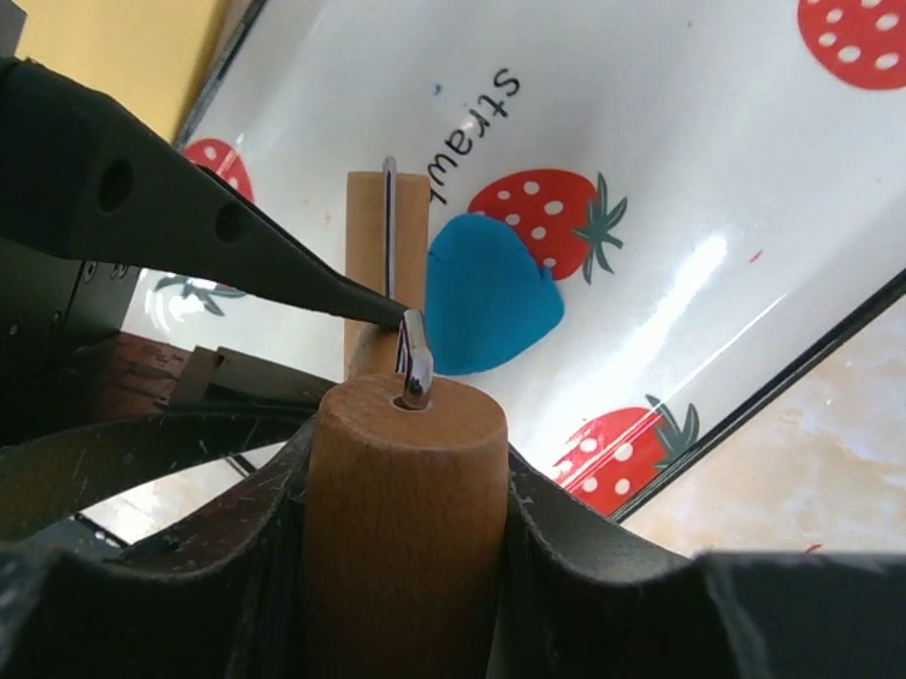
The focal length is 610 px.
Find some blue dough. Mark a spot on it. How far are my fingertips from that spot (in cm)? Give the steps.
Where the fingertips would meet: pixel (404, 428), depth ≈ 14.9 cm
Blue dough: pixel (493, 300), depth ≈ 27.3 cm
Ahead = object depth − fingertip depth = 27.3 − 14.9 = 12.4 cm
Right of the fingertips ≈ 3.6 cm
Down from the fingertips ≈ -4.0 cm
Total distance = √(ahead² + right² + down²) = √(12.4² + 3.6² + (-4.0)²) = 13.5 cm
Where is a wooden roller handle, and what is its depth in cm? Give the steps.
Location: (405, 501)
Edges: (305, 522), (503, 536)
Apparent size = √((503 − 305)² + (536 − 522)²) = 198 px
True size ≈ 2.8 cm
Depth = focal length × true size / apparent size = 610 × 2.8 / 198 = 8.6 cm
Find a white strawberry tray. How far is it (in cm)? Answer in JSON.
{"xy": [793, 130], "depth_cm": 22.5}
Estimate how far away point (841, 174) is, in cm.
22.4
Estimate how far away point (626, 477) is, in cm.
27.7
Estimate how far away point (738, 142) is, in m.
0.231
